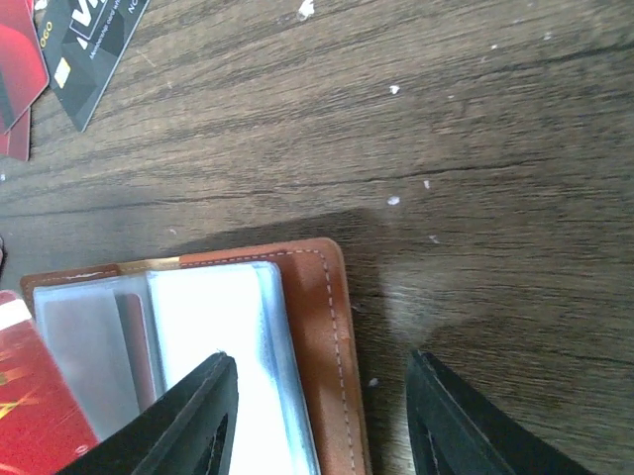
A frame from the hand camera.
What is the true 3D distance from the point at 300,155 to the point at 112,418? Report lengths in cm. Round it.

12cm

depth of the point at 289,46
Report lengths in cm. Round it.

Around 11cm.

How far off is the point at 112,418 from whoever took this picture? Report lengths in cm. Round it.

It's 14cm away.

